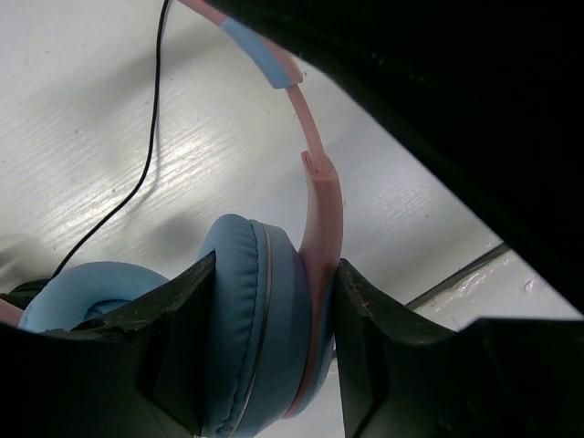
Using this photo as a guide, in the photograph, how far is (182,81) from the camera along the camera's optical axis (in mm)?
261

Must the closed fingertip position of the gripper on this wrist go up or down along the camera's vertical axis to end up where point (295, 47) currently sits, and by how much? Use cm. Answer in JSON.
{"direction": "up", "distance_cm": 4.2}

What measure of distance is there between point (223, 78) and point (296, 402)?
22.5 cm

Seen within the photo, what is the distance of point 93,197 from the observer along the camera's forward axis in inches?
10.58

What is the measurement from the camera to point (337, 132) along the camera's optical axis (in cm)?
28.3

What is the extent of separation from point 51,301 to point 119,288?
25 millimetres

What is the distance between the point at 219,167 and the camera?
27.6 cm

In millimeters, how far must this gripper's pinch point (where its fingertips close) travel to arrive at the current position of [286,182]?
144

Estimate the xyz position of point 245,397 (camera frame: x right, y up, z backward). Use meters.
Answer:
(-0.015, -0.055, -0.112)

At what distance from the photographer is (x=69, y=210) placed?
0.268 metres

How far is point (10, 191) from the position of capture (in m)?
0.260

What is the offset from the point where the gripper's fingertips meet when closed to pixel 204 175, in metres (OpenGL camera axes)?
(-0.061, 0.053, -0.127)

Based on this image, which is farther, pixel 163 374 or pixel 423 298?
pixel 423 298

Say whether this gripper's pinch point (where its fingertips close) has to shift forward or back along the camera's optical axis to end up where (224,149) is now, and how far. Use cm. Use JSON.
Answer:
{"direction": "forward", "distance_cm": 12.5}

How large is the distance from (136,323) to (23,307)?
0.690 ft

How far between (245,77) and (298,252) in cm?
17.8

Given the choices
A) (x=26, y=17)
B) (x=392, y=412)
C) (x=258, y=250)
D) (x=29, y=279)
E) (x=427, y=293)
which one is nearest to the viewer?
(x=392, y=412)

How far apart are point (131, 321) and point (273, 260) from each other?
2.28 inches

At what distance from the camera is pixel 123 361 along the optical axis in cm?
5.9

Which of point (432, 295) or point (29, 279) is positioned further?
point (432, 295)

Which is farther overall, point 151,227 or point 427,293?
point 427,293

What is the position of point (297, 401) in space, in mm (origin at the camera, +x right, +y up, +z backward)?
(2, -65, -128)

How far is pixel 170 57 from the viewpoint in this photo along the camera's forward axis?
257mm

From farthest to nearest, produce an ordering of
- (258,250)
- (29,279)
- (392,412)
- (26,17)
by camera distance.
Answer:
(29,279)
(26,17)
(258,250)
(392,412)

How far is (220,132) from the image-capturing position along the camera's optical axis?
0.271m

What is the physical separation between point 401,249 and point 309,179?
210 mm

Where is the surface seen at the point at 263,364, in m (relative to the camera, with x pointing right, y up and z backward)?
(-0.009, -0.046, -0.114)
